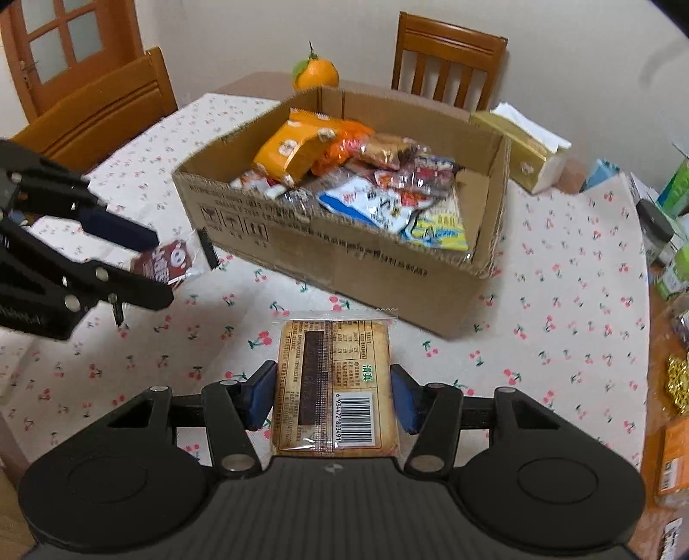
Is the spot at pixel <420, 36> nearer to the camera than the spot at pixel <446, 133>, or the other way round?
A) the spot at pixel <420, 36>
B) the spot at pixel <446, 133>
B)
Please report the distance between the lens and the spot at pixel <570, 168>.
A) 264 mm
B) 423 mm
B)
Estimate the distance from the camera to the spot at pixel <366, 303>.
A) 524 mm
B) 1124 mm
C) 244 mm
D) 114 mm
C)
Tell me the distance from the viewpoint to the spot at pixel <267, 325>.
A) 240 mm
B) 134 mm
A)
